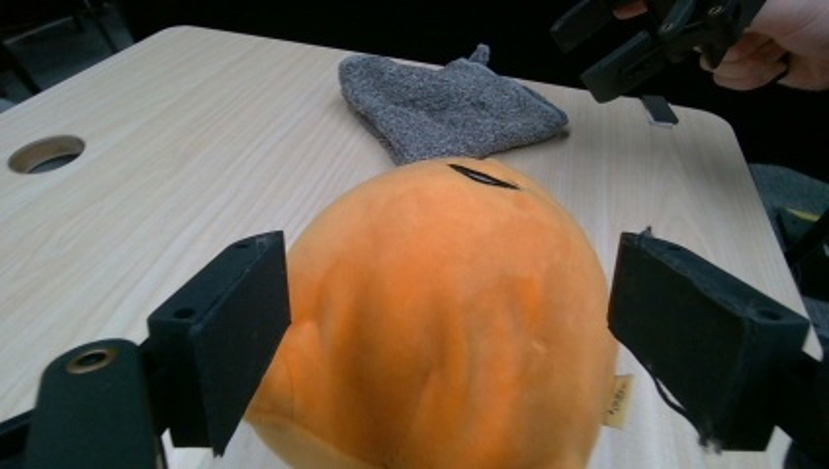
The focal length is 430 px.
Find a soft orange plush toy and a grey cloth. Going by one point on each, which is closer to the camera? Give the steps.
Soft orange plush toy: pixel (440, 370), depth ≈ 10.9 cm
Grey cloth: pixel (450, 112), depth ≈ 34.1 cm
Comparison: 10.9 < 34.1
Closer: soft orange plush toy
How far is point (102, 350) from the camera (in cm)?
6.1
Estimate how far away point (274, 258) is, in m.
0.09
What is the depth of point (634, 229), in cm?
28.3
